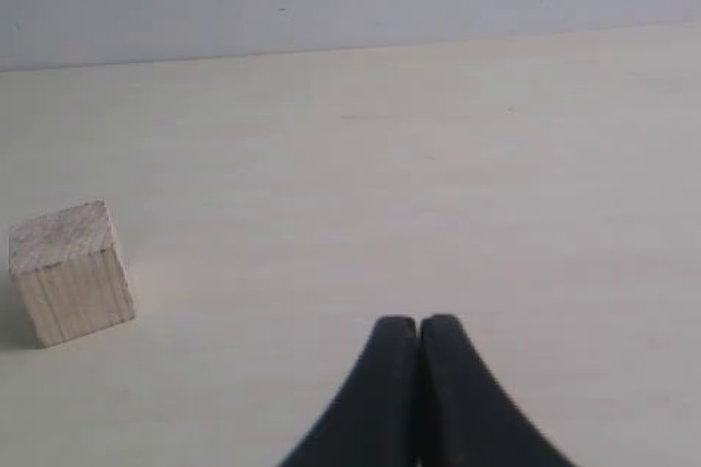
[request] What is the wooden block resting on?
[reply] a pale, flat tabletop
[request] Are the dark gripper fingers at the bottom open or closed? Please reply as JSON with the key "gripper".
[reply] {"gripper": "closed"}
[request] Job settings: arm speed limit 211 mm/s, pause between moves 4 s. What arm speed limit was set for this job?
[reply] 211 mm/s
[request] How much more must the gripper move forward for its fingers to be level with the medium cube at (72, 270), in inches? Answer in JSON.
[reply] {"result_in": 9.1}
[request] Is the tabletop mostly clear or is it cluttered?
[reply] The tabletop is mostly clear.
[request] Looking at the image, how far left or right of the fingertips is the medium cube at (72, 270), in inches? Answer in JSON. Count right as positive.
[reply] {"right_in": -6.7}
